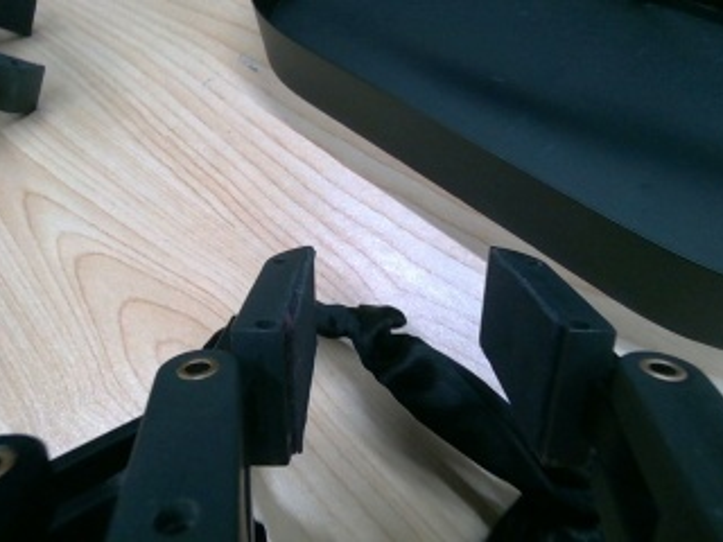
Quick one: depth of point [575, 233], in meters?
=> Its depth is about 0.139 m.
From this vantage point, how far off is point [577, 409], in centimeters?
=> Approximately 7.6 cm.
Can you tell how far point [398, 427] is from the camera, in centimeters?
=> 13.2 cm or so.
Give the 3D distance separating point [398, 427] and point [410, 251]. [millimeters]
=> It comes to 57 mm.
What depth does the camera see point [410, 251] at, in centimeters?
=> Estimated at 16.2 cm.
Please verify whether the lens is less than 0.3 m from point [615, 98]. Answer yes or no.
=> yes
